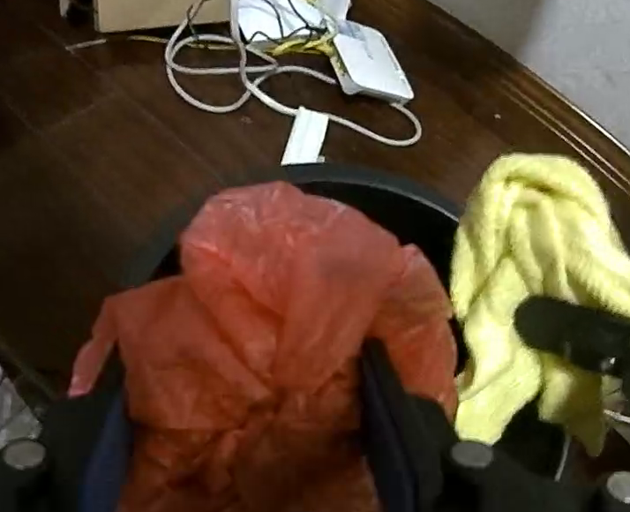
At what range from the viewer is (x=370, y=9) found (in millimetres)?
812

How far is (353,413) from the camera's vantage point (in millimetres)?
104

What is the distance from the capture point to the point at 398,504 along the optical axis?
0.08 meters

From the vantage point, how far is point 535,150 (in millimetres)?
750

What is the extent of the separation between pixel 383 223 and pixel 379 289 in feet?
0.70

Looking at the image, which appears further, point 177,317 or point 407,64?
point 407,64

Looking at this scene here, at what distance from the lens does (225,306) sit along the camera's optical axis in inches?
4.11

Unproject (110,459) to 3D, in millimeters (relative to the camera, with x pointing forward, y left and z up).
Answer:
(84, 34, -36)

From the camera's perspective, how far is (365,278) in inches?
4.44

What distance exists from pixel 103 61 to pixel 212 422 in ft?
2.18

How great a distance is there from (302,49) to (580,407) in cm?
62.6

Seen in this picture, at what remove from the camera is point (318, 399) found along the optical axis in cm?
10.2

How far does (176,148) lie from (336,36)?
0.898 feet

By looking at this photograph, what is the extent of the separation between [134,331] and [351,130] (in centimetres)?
59.9

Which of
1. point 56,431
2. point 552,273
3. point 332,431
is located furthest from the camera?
point 552,273

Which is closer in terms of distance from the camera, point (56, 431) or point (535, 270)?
point (56, 431)

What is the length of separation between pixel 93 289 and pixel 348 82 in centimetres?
40.3

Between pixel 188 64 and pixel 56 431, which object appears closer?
pixel 56 431

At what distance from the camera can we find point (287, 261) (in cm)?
11.0

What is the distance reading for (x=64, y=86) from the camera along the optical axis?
0.60 meters

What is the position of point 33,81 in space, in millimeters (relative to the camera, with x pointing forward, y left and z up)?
(591, 353, 218)

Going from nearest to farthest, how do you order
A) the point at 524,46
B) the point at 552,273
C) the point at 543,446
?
the point at 552,273 → the point at 543,446 → the point at 524,46

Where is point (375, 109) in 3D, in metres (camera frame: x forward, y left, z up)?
(0.702, -0.083, 0.194)
